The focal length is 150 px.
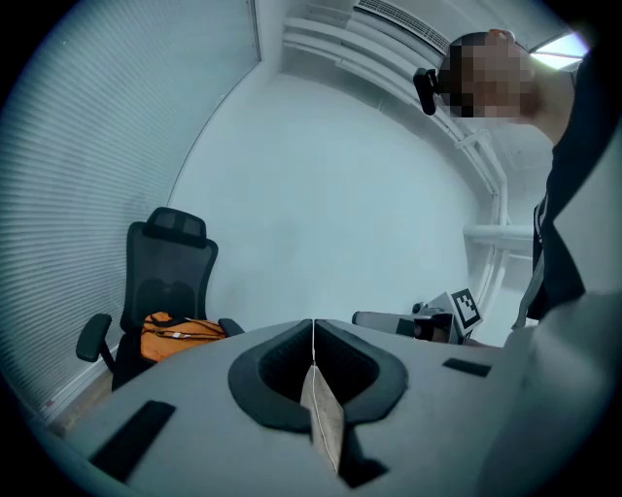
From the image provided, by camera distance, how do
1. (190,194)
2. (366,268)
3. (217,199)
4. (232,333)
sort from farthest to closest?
(366,268) > (217,199) > (190,194) > (232,333)

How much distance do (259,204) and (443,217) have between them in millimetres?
1884

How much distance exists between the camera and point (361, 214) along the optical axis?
3.812 feet

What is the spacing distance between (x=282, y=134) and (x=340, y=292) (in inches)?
55.59

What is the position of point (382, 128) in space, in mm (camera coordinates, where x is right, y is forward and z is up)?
(691, 1123, 1159)

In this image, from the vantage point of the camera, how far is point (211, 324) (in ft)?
2.083

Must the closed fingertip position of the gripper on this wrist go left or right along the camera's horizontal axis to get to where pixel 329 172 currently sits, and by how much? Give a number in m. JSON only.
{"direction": "right", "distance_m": 0.138}

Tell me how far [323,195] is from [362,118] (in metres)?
0.910

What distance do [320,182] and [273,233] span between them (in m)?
0.537

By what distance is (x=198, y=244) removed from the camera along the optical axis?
0.721 m

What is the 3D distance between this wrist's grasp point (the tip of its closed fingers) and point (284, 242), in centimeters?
102.1

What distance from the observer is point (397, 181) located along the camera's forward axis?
3.879 feet

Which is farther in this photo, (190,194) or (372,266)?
(372,266)

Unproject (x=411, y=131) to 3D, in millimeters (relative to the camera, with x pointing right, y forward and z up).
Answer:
(1085, 1164, 1257)

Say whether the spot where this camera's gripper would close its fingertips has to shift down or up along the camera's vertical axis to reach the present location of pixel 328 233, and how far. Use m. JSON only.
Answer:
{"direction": "up", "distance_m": 0.158}

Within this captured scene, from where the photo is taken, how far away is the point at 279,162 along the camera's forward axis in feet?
3.417

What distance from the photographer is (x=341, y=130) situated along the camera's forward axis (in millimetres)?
1079

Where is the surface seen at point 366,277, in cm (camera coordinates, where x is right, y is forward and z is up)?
(48.0, 121.9, -26.6)

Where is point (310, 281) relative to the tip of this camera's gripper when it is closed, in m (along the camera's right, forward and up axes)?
(-0.018, 1.047, -0.231)

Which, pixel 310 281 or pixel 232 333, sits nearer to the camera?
pixel 232 333

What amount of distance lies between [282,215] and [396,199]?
3.320 feet

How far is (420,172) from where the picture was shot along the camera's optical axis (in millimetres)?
1212

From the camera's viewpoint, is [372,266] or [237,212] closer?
[237,212]

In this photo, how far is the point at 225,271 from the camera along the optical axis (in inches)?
41.64

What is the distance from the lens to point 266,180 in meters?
1.041

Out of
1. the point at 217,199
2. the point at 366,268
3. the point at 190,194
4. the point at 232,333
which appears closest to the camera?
the point at 232,333

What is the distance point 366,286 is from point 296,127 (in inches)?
59.12
